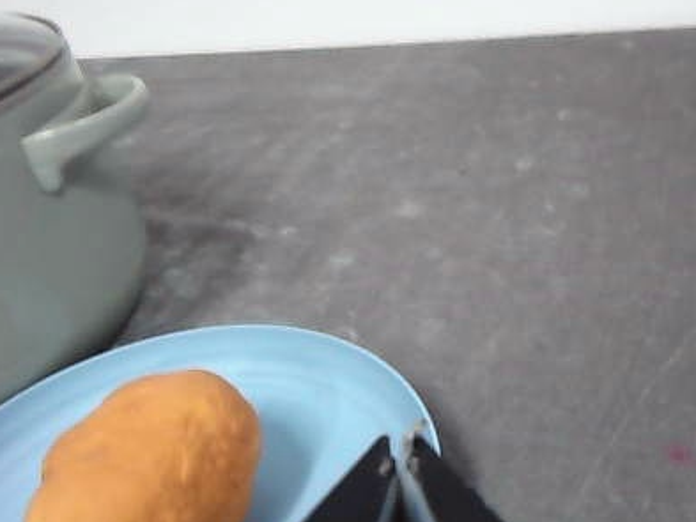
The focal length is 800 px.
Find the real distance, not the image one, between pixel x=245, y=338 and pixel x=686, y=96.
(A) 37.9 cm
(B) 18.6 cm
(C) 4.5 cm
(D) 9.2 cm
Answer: (A)
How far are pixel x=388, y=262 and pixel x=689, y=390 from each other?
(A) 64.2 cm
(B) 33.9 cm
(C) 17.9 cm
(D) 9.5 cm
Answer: (C)
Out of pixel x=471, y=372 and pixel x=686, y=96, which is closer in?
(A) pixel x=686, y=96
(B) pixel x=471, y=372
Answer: (B)
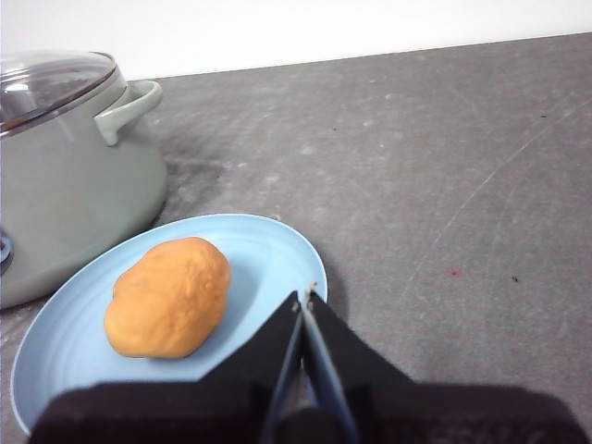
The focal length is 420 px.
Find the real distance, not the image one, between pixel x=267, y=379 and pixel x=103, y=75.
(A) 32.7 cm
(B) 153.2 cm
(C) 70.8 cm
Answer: (A)
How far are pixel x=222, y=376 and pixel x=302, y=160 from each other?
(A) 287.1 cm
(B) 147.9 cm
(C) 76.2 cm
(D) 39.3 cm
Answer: (D)
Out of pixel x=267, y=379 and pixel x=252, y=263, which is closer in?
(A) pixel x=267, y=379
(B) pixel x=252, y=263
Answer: (A)
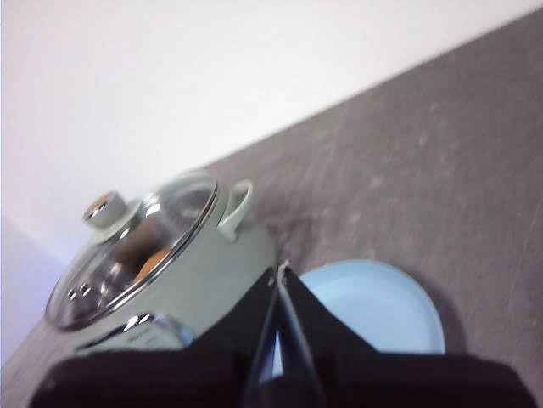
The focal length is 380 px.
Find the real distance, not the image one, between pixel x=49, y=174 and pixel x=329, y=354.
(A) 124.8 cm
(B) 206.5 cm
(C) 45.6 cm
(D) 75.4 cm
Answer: (A)
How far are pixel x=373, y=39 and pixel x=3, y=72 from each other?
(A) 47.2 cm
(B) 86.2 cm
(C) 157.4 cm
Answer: (B)
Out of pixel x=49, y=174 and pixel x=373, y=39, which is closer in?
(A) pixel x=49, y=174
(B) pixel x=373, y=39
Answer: (B)
